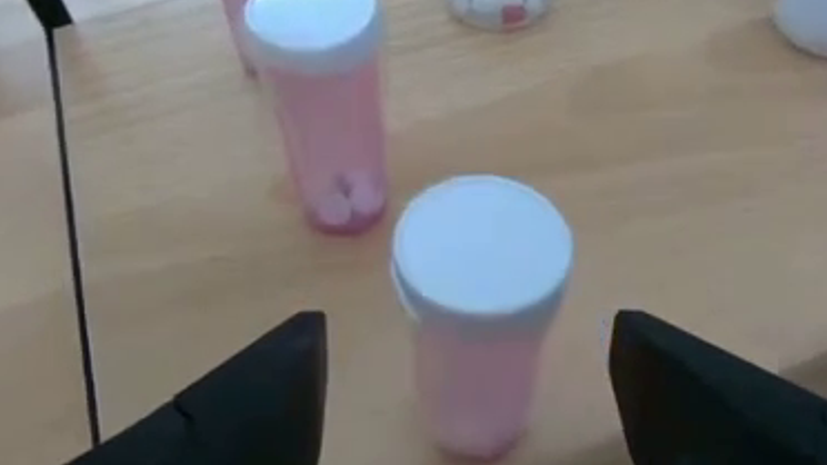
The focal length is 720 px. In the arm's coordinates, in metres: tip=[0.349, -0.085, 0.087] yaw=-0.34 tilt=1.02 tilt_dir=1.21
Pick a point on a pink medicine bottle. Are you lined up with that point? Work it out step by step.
Pink medicine bottle: at (481, 317)
Where the gripper would land if lowered vertically: (460, 347)
Gap right in the picture ≈ 0.002 m
Gap up in the picture ≈ 0.000 m
Picture right, in the arm's axes = (cos(yaw), sin(yaw)) = (cos(-0.34), sin(-0.34)) = (0.943, -0.333)
Picture up, in the arm's axes = (-sin(yaw), cos(yaw)) = (0.333, 0.943)
Move = gap right · picture right + gap up · picture up = 0.002 · (0.943, -0.333) + 0.000 · (0.333, 0.943) = (0.002, -0.001) m
Goal = tip + move = (0.349, -0.085) + (0.002, -0.001) = (0.351, -0.086) m
Length of the move = √(0.002² + (-0.001)²) = 0.002 m
Lined up (within 0.02 m)? 0.002 < 0.02, so yes
